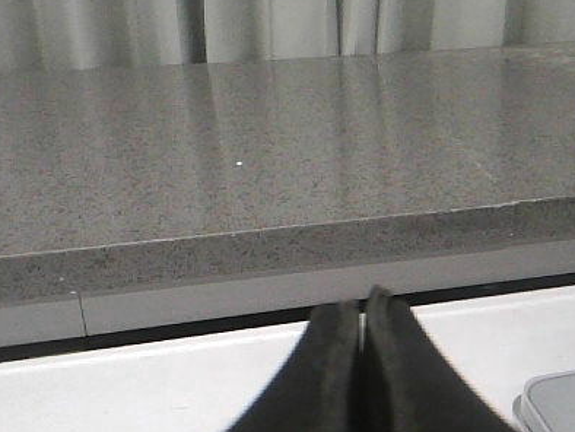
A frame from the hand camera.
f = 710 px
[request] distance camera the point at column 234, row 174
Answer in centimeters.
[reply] About 71.2 cm.
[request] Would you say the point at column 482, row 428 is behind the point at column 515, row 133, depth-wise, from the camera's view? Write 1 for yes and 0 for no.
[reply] 0
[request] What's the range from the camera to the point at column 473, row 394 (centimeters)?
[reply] About 8.7 cm.
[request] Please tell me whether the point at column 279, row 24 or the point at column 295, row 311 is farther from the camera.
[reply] The point at column 279, row 24.
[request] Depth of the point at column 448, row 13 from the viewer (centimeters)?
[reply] About 120.3 cm.
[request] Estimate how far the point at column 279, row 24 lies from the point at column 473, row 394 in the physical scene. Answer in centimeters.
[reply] About 111.5 cm.
